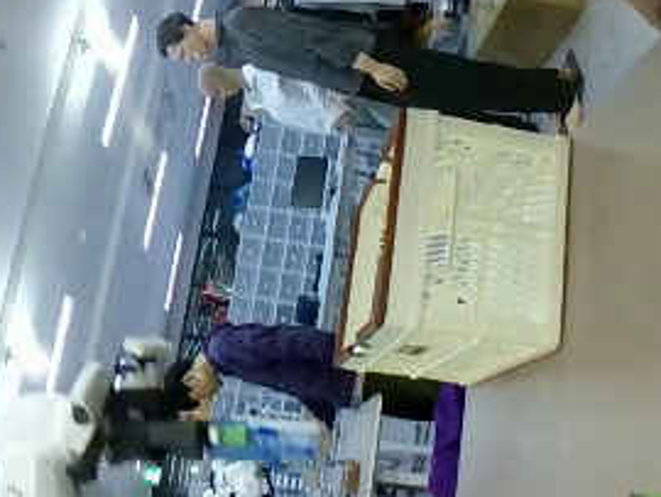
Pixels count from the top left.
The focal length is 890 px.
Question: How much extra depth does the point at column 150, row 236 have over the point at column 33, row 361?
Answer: 1.36 m farther.

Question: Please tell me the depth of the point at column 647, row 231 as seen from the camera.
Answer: Depth: 0.75 m.

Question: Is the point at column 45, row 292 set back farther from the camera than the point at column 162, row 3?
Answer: No.

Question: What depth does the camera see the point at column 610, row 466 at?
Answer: Depth: 0.74 m.

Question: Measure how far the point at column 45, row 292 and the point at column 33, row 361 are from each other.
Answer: My estimate is 0.36 m.

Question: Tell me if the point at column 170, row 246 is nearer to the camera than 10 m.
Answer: Yes.

